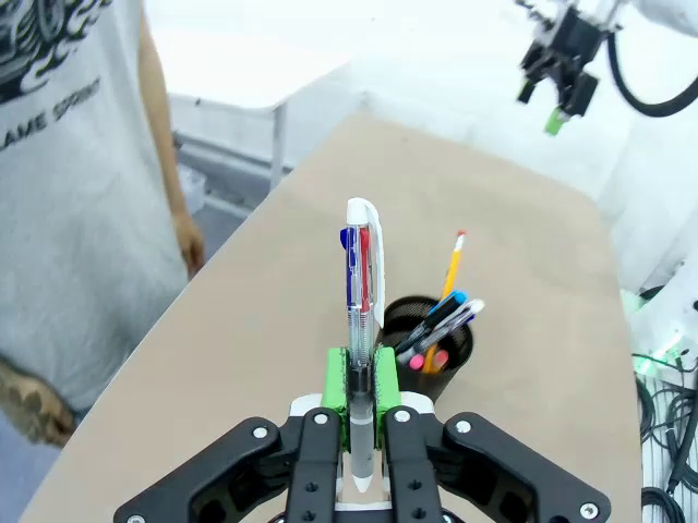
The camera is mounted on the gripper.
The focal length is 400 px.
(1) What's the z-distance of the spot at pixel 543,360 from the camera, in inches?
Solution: Estimated at 17.0 inches.
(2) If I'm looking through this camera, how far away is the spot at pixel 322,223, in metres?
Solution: Approximately 0.541 metres.
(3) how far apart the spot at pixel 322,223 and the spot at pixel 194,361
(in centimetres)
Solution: They're about 25.9 centimetres apart.
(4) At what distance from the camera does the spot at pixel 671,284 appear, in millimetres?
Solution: Depth: 600 millimetres.
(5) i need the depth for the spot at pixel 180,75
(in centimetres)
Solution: Depth: 89.5 centimetres.
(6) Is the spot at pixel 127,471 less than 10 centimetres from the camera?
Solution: No
